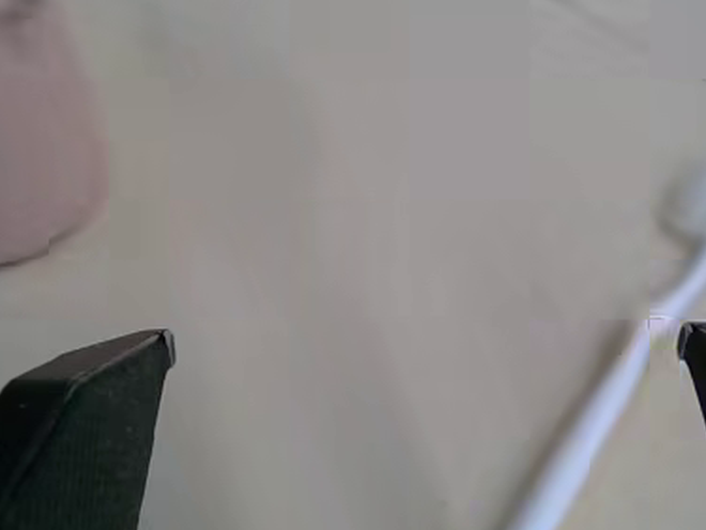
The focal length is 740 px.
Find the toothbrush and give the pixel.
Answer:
(598,423)

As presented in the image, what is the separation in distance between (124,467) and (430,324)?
14.0 centimetres

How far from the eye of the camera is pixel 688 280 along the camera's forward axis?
22.5cm

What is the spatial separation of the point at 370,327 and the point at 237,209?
0.192ft

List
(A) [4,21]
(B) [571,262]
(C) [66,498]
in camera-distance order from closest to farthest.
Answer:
(C) [66,498]
(A) [4,21]
(B) [571,262]

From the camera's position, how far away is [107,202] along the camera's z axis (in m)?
0.237

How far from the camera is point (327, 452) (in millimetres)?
197

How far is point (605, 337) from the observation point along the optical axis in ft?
0.701

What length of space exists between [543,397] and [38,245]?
0.152 m

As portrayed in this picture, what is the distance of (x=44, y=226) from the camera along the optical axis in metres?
0.215

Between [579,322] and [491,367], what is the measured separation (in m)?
0.031

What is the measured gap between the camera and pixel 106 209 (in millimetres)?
235

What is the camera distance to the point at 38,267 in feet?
0.738

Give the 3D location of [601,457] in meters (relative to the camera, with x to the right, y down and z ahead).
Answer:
(0.068, 0.053, 0.196)

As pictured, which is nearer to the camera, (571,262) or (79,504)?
(79,504)

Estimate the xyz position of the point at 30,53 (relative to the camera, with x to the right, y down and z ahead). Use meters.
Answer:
(-0.074, -0.049, 0.177)

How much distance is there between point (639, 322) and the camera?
0.709 feet

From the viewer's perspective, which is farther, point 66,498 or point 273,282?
point 273,282
